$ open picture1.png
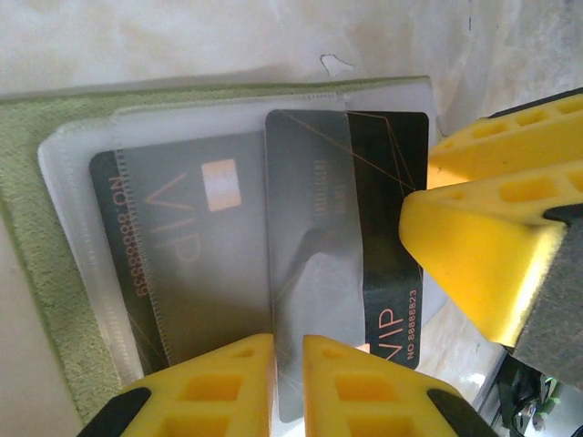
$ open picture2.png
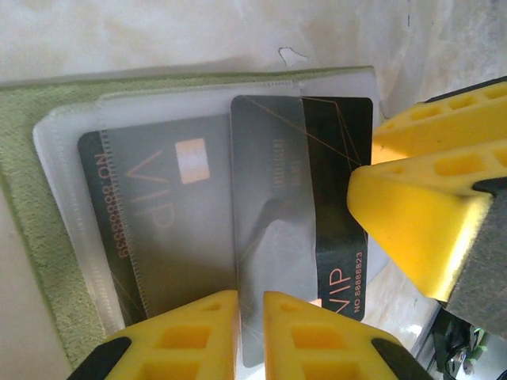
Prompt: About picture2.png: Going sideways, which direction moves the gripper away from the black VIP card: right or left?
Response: Right.

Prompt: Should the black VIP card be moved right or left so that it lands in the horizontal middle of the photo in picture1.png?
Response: Right.

